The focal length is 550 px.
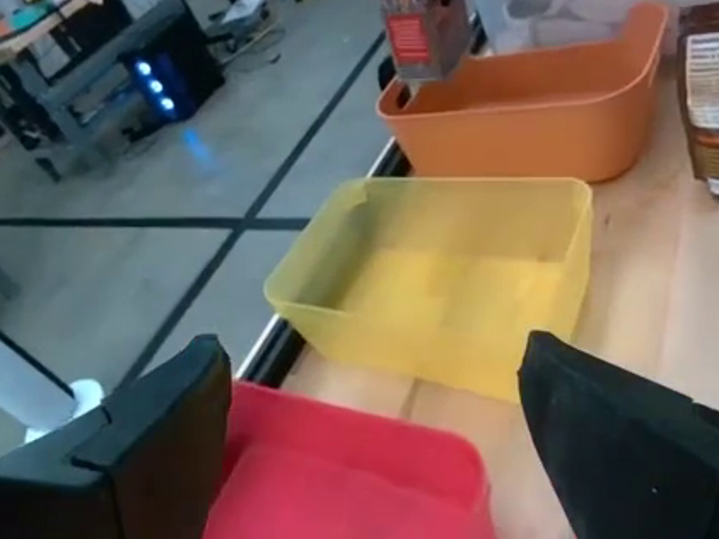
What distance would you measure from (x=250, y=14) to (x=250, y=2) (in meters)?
0.341

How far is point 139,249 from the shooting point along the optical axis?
98.09 inches

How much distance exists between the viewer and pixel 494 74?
0.532 meters

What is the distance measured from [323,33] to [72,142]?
1.796 m

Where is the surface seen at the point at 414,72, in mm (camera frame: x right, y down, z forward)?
(42, -153, 432)

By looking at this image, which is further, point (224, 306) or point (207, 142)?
point (207, 142)

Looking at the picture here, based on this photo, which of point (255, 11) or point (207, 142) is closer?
point (207, 142)

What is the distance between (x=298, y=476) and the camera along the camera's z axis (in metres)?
0.340

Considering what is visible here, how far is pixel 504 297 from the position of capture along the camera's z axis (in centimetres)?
38.5

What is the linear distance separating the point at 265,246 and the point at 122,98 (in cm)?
216.2

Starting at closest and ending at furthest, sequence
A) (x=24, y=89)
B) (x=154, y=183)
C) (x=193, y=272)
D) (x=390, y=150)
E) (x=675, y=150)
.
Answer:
(x=675, y=150)
(x=390, y=150)
(x=193, y=272)
(x=154, y=183)
(x=24, y=89)

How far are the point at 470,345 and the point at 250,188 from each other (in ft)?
7.633

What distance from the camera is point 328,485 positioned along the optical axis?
12.96 inches

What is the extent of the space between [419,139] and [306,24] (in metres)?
3.947

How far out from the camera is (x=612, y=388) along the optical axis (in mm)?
81

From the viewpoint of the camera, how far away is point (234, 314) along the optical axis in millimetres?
1889

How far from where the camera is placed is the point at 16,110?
351.8 centimetres

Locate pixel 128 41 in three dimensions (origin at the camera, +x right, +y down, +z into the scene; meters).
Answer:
(-1.475, -1.457, 3.419)

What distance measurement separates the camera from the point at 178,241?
7.886 ft

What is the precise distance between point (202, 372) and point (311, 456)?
10.90 inches

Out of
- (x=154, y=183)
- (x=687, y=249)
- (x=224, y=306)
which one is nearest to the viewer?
(x=687, y=249)

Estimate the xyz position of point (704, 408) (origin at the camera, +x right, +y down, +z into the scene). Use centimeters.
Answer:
(4.5, 1.8, 7.6)

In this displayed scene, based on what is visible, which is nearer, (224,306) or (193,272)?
(224,306)
